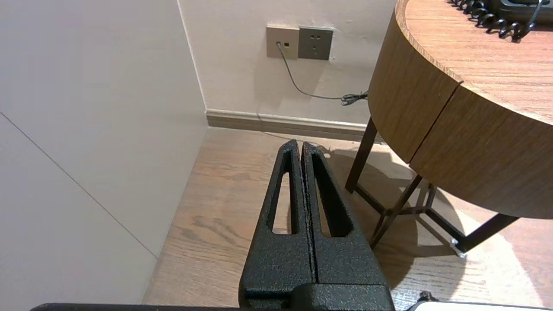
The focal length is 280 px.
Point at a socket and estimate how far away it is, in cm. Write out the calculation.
Location: (316, 37)
Opposite edges: (299, 42), (331, 44)
Apparent size = sqrt((331 - 299)**2 + (44 - 42)**2) = 32 px
Physical size ~ 8.2 cm
Depth = focal length * physical size / apparent size = 280 * 8.2 / 32 = 71.8 cm
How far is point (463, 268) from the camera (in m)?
0.73
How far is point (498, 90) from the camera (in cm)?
30.3
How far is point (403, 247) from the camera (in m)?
0.77
